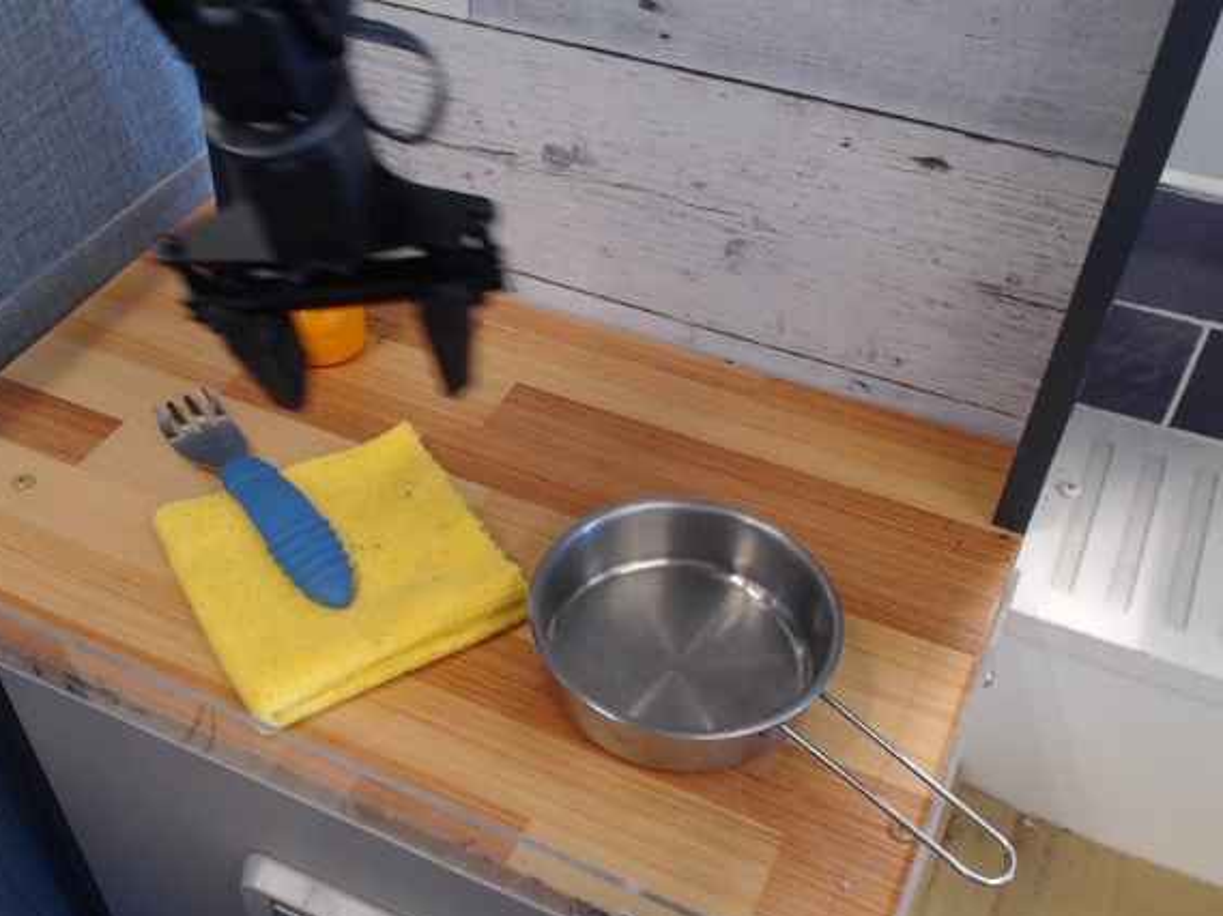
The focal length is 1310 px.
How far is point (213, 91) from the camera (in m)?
0.336
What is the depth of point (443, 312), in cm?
39.3
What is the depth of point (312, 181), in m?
0.357
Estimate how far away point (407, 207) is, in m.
0.385
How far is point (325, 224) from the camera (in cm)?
37.0
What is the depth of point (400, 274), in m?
0.395
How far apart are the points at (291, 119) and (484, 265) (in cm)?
7.6
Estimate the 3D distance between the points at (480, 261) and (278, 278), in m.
0.063
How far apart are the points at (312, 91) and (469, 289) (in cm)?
8.1
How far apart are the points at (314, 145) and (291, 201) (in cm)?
2.6
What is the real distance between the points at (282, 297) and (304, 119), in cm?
7.5
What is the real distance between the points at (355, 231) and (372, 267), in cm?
2.7
